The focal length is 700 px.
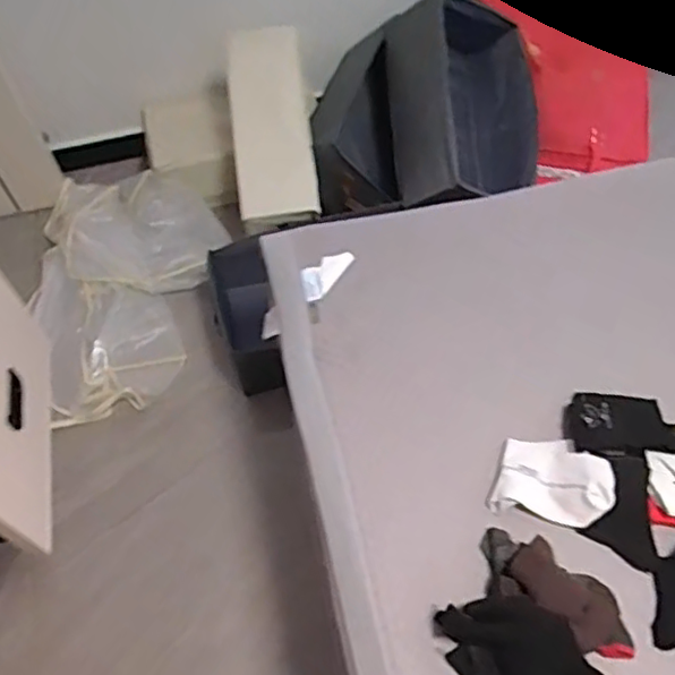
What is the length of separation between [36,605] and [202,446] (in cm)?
43.6

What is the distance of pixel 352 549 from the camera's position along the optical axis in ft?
2.812

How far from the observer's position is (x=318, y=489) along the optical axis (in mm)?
897

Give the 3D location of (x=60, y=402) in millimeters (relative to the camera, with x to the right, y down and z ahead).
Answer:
(-605, 142, 1538)

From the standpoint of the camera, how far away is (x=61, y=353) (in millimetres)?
1525

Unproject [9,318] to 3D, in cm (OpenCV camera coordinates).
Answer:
(-37.7, -2.1, 80.9)

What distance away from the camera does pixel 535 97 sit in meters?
1.684

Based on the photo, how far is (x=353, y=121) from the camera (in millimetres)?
1721

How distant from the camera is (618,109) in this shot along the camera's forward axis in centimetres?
175.0

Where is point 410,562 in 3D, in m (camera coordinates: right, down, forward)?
(0.088, 0.271, 0.847)

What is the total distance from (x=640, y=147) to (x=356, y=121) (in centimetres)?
72.1

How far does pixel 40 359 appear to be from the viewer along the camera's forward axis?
86.2cm

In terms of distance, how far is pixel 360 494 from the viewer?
2.918 feet

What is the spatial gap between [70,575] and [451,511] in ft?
2.907

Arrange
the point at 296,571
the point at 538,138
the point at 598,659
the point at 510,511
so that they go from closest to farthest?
the point at 598,659 < the point at 510,511 < the point at 296,571 < the point at 538,138

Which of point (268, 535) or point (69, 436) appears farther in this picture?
point (69, 436)

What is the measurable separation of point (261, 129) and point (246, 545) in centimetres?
85.9

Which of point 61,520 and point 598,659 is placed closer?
point 598,659

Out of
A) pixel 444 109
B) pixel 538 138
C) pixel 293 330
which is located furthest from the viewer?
pixel 538 138

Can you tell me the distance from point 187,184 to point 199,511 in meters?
0.771

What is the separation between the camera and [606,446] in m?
0.893

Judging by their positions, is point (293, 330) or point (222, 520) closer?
point (293, 330)

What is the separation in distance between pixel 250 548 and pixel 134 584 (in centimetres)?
24.8
